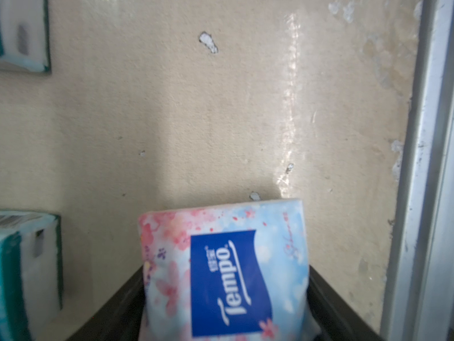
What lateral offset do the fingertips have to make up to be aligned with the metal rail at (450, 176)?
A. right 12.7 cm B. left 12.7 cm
A.
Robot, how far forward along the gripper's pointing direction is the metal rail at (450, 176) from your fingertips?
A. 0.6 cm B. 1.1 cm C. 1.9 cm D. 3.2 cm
D.
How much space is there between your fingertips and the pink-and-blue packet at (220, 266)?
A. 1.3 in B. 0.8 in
A.
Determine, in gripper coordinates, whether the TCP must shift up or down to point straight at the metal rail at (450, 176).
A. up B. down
A.
